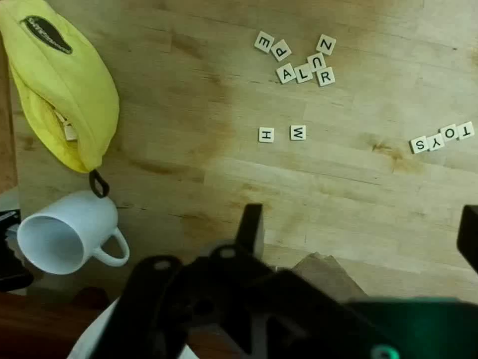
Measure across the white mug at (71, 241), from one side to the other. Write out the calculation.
Physical size ≈ 9.1 cm
Edges: (58, 199), (80, 268)
Size in the image = √((80 - 58)² + (268 - 199)²) = 72 px
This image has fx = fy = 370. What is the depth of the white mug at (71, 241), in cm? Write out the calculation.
Depth = focal length × physical size / size in the image = 370 × 9.1 / 72 = 46.8 cm
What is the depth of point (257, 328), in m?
0.097
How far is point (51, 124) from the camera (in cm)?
42.8
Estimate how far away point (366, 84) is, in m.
0.443
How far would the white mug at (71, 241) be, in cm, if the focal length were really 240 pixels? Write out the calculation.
Depth = focal length × physical size / size in the image = 240 × 9.1 / 72 = 30.3 cm
